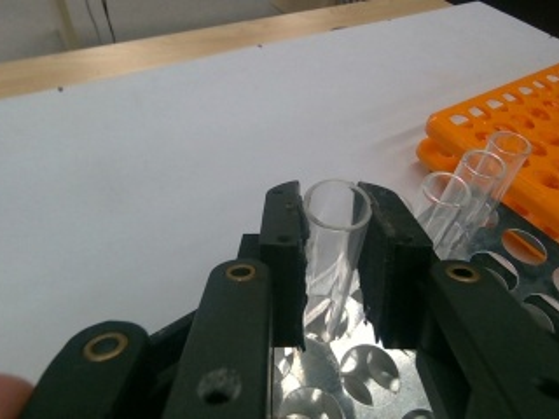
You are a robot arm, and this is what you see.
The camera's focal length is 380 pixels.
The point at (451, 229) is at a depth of 0.148 m.
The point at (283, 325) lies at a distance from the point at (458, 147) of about 0.213 m.
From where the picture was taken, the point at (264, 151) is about 0.297 m away.
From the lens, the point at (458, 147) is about 0.249 m away.
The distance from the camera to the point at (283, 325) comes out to 0.085 m.
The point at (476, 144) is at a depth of 0.243 m.
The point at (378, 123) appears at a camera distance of 0.336 m.
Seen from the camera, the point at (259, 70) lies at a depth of 0.378 m.
